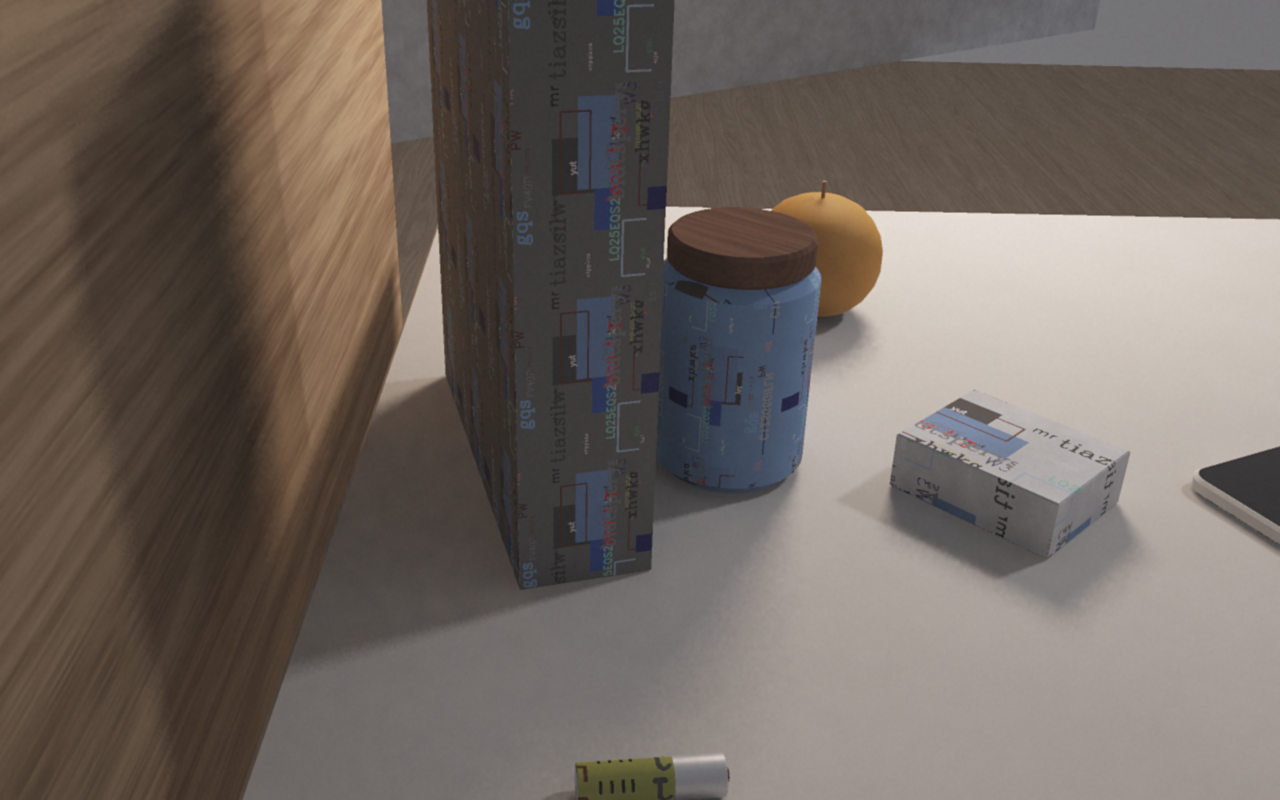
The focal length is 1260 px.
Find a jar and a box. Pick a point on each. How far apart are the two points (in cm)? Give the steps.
Jar: pixel (736, 347), depth ≈ 54.8 cm
Box: pixel (1009, 471), depth ≈ 55.8 cm
Difference in the image plane ≈ 13.4 cm
Depth difference = 55.8 - 54.8 = 1.0 cm
Straight-line distance = sqrt(difference in the image plane^2 + depth difference^2) = sqrt(13.4^2 + 1.0^2) = 13.4 cm
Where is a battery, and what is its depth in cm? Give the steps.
Location: (653, 778)
Edges: (575, 784), (729, 774)
Apparent size = sqrt((729 - 575)^2 + (784 - 774)^2) = 154 px
Actual size ≈ 5.1 cm
Distance from the camera = focal length * actual size / apparent size = 1260 * 5.1 / 154 = 41.7 cm
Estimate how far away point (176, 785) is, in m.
0.472
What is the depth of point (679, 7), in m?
4.301
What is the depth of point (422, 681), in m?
0.468
